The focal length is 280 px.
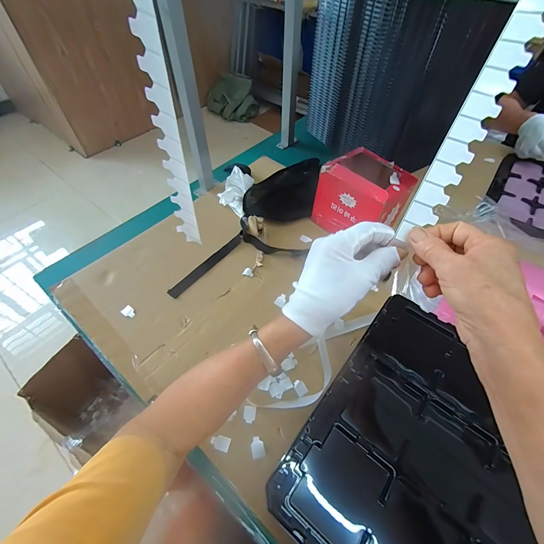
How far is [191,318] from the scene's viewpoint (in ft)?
1.705

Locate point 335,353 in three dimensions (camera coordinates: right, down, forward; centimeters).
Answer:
(10.7, 13.8, 48.1)

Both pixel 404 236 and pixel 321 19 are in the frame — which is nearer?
pixel 404 236

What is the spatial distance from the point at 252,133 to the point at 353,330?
190.6 cm

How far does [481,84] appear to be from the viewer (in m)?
0.236

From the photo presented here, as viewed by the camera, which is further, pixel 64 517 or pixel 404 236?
pixel 404 236

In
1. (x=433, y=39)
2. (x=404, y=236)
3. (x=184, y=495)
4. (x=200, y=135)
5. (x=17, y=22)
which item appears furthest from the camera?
(x=17, y=22)

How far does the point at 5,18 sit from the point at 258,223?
1.757 m

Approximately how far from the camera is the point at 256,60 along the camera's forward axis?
7.036 ft

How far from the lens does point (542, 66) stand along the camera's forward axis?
0.791 meters

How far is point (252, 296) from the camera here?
55.1 centimetres

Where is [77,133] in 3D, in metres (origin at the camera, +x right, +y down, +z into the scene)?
(-1.343, -0.958, 1.961)

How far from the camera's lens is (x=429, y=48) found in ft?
1.690

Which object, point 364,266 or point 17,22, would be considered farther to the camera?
point 17,22

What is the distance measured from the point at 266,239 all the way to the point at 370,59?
1.508 feet

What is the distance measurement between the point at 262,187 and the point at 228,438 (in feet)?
1.779

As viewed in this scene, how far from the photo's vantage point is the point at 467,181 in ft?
2.426

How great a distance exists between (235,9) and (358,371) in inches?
94.72

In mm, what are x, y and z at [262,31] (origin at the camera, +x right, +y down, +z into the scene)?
(-66, -1701, 2015)

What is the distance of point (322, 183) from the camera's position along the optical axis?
580 millimetres

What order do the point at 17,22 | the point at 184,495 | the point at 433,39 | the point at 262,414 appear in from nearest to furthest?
the point at 184,495, the point at 262,414, the point at 433,39, the point at 17,22

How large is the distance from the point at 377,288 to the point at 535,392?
1.269 feet

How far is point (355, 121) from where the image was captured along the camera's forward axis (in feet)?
2.435
